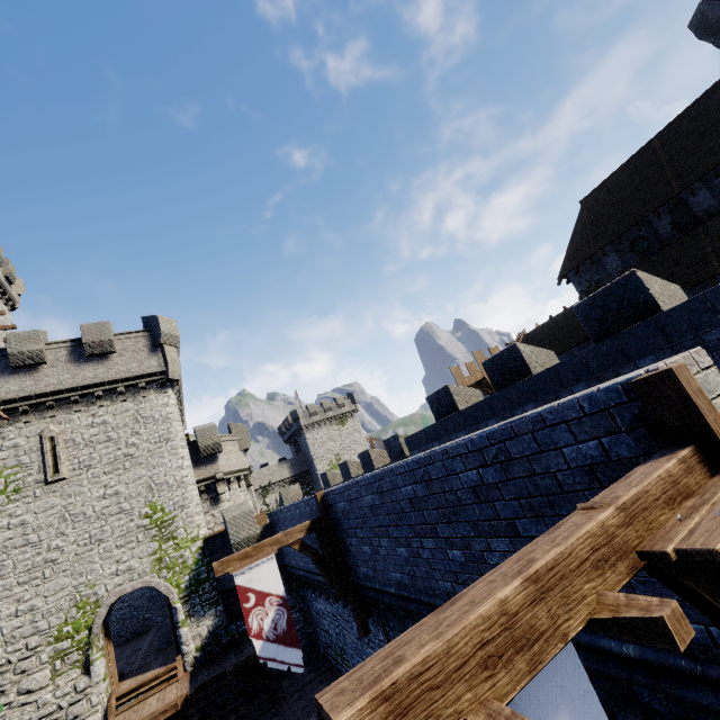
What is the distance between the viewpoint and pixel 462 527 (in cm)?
571

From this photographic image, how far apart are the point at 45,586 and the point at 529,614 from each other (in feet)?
70.8

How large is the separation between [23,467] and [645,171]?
42496mm

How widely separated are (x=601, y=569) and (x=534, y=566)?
0.45 m

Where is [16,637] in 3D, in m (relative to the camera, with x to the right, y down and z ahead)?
(-13.87, 11.19, 14.53)

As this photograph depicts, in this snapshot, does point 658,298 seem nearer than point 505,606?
No

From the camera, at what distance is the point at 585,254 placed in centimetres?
2933

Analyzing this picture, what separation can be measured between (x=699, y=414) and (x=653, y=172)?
32.7m

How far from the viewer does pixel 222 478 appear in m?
23.5

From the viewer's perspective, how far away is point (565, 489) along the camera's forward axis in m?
4.05

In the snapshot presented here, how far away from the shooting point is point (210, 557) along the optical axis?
1817cm

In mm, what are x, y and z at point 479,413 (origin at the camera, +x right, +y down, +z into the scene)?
(3271, 1459, 9828)

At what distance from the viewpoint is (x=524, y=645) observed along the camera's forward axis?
5.24 ft

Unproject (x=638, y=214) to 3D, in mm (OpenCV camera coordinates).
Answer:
(20049, -10490, 25922)

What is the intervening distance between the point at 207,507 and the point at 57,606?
8.34m

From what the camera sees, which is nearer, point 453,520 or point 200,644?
point 453,520

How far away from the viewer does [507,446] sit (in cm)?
462

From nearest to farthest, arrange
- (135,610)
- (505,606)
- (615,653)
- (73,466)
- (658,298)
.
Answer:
(505,606) → (615,653) → (658,298) → (73,466) → (135,610)

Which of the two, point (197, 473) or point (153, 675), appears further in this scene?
point (197, 473)

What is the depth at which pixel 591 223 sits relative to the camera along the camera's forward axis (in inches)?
1179

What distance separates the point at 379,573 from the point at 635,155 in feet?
116

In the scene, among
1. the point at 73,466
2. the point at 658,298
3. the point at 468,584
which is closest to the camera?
the point at 468,584

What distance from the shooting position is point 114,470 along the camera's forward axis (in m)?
18.0
